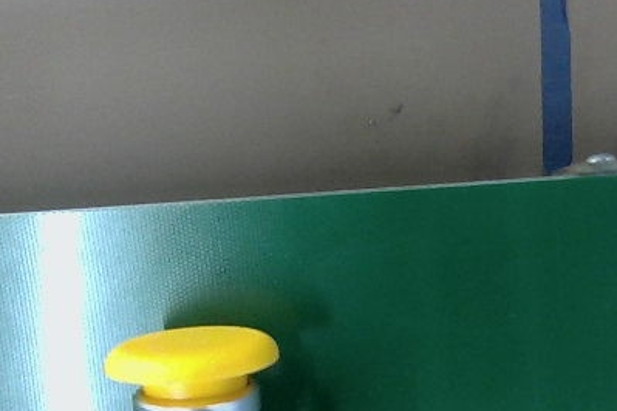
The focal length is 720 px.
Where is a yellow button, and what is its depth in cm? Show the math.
Pixel: (184, 365)
Endpoints: (105, 364), (272, 364)
Size in pixels = 272 - 105 = 167 px
Actual size ≈ 3.9 cm
Distance from the camera = focal length · actual size / size in pixels = 720 · 3.9 / 167 = 16.8 cm
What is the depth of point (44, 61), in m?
0.253
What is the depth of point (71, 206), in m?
0.256
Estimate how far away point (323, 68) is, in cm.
25.1
